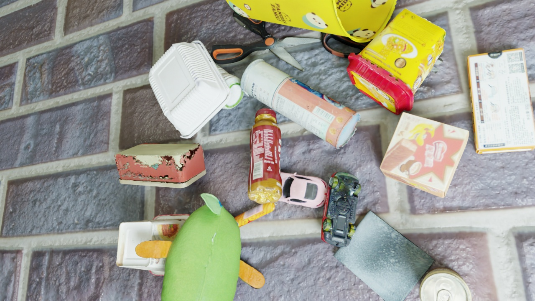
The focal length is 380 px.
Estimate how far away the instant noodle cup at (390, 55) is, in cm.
60.0
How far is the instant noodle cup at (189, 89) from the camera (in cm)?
72.8
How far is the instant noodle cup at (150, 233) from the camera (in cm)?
70.7
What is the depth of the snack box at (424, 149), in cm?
57.4
